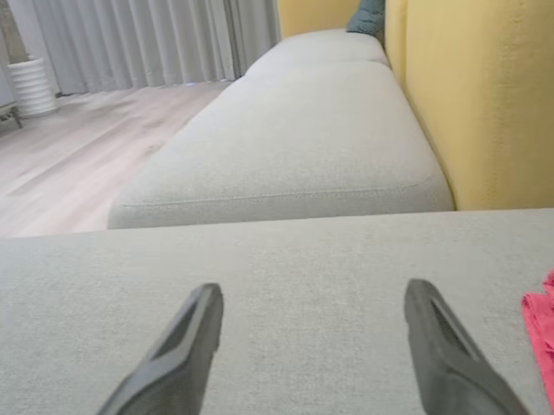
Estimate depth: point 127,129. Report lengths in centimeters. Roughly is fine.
approximately 271 centimeters
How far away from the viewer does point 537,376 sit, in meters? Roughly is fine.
approximately 0.25 meters
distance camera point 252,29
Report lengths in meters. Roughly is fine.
approximately 3.78 meters
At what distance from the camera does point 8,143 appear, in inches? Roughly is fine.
approximately 111 inches
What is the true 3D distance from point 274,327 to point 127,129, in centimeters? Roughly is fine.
approximately 259 centimeters
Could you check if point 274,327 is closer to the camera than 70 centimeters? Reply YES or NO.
YES
